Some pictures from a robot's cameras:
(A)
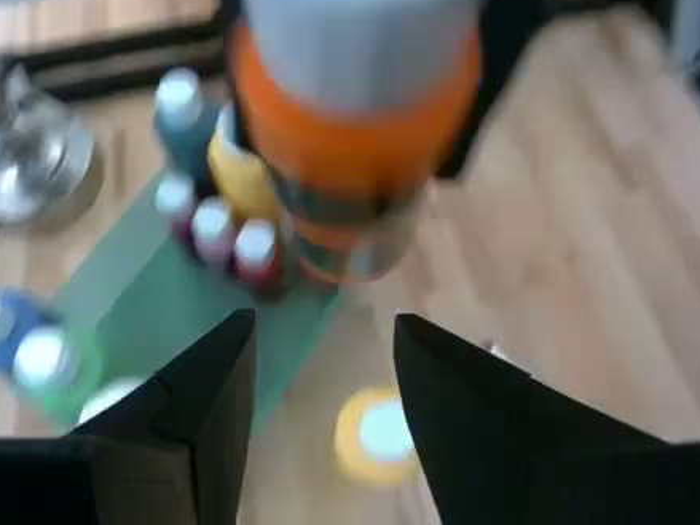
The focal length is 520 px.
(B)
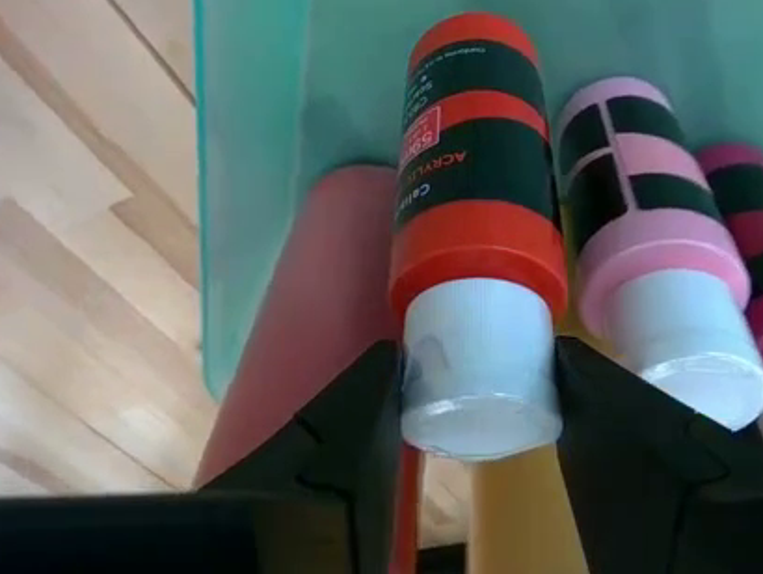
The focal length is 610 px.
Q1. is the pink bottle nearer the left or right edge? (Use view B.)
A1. right

